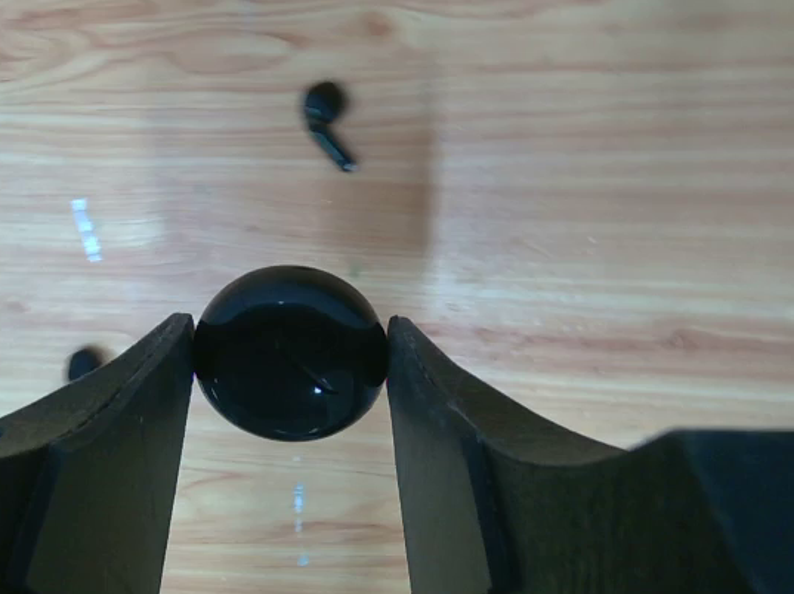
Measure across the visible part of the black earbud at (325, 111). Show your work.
True span ≈ 2.7 cm
Opposite edges: (322, 83), (332, 159)
Apparent span = √((332 − 322)² + (159 − 83)²) = 77 px
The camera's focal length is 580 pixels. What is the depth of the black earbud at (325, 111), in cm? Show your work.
Depth = focal length × true span ÷ apparent span = 580 × 2.7 ÷ 77 = 20.3 cm
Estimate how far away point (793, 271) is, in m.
0.204
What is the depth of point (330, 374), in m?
0.137
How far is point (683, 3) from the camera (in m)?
0.188
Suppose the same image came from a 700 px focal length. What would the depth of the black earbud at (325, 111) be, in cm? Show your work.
Depth = focal length × true span ÷ apparent span = 700 × 2.7 ÷ 77 = 24.5 cm
